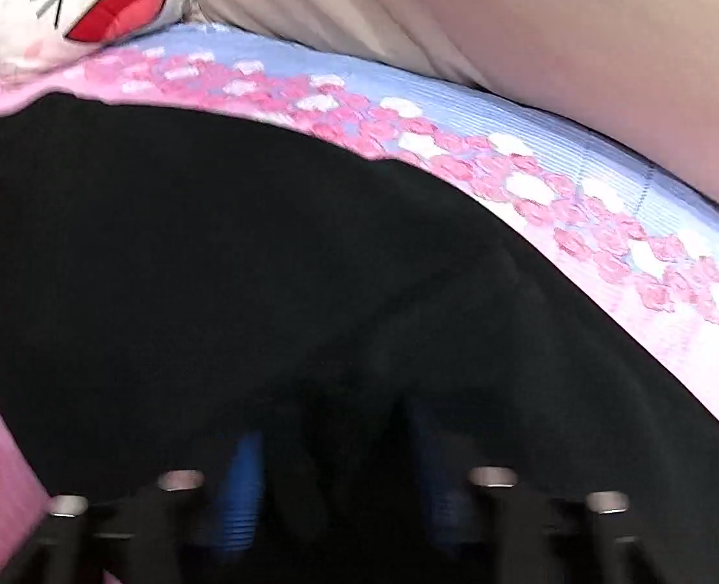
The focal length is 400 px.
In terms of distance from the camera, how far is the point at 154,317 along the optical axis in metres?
0.149

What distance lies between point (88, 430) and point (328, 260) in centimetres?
12.0

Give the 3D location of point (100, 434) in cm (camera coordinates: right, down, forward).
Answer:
(-9.2, 5.1, 11.4)

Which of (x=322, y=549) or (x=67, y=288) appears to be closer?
(x=322, y=549)

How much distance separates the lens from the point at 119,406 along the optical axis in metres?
0.123

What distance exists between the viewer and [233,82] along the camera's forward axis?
35.6 centimetres

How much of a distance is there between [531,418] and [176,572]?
0.129 meters

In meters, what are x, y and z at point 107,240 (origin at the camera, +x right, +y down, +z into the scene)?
(-0.126, -0.027, 0.172)

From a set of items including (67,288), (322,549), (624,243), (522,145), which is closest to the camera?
(322,549)

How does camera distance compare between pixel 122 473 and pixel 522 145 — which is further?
pixel 522 145

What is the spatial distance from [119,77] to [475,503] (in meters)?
0.542

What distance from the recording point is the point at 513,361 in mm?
148

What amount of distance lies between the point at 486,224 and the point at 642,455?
0.129 m

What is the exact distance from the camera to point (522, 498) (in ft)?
0.226

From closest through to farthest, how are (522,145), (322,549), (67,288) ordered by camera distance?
(322,549) → (67,288) → (522,145)

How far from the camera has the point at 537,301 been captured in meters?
0.164

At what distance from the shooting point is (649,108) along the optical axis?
0.800 ft

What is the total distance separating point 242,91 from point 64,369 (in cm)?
31.1

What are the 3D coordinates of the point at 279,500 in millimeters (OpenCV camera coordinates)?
(-24, 65, 111)

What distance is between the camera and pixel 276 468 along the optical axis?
0.117m

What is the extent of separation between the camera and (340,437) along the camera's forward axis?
126 mm

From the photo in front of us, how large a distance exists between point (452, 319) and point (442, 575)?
9.6 cm

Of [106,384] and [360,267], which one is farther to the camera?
[360,267]
